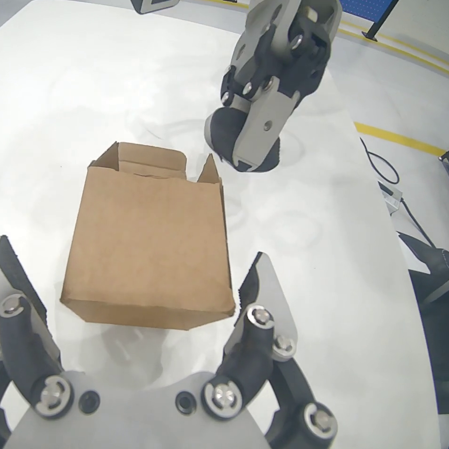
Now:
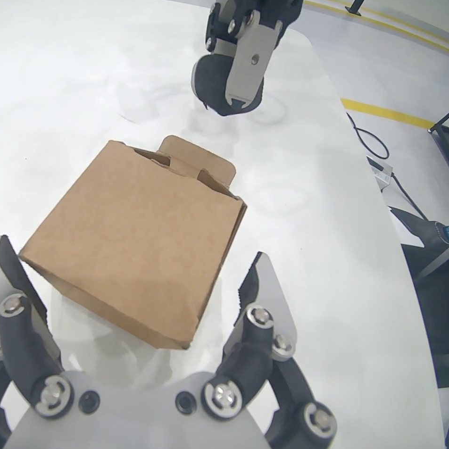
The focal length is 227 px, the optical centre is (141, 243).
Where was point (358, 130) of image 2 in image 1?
[369, 154]
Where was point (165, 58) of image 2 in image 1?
[193, 87]
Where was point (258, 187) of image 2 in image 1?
[275, 215]
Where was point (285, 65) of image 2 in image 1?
hidden
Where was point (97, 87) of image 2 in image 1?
[130, 112]
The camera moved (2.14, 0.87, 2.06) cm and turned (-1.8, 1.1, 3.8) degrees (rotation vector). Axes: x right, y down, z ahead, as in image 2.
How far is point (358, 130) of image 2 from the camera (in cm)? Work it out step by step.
Same point in image 1: (369, 154)
Lens distortion: too large to triangulate
Depth by eye ≈ 116.9 cm
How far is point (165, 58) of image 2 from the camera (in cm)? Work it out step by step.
Same point in image 1: (193, 87)
Lens distortion: too large to triangulate
Depth by eye ≈ 30.1 cm
